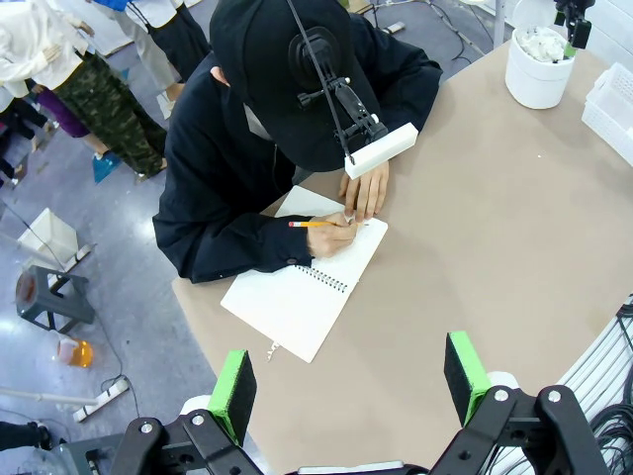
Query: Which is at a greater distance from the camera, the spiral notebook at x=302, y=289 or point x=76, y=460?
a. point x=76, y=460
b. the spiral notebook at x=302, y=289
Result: a
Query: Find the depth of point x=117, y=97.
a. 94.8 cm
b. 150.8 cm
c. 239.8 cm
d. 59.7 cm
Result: b
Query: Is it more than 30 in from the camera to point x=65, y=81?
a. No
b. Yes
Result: b
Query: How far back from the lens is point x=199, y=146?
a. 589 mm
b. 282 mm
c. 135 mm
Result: a
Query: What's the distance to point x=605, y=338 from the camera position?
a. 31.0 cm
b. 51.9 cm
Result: b
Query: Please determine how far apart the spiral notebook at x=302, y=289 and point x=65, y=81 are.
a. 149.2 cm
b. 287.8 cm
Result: a
